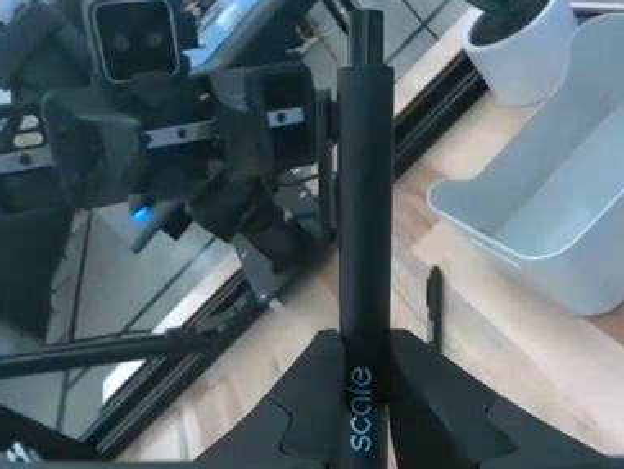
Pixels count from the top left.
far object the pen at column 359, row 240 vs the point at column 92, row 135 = point at column 92, row 135
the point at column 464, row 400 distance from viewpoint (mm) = 72
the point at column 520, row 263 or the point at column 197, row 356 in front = point at column 520, row 263
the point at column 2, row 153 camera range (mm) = 269
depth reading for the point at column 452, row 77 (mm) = 618
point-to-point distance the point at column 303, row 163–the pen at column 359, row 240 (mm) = 243
